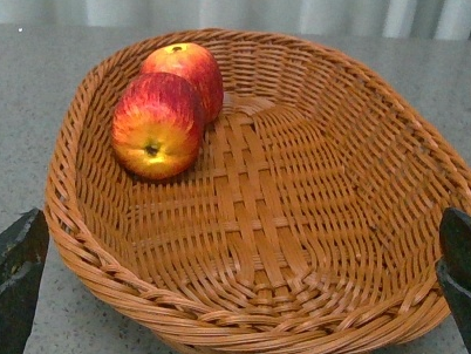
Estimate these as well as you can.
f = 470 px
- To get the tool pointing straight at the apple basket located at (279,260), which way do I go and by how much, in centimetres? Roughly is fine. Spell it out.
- Four centimetres right and fourteen centimetres down.
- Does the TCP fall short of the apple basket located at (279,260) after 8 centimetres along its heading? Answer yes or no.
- Yes.
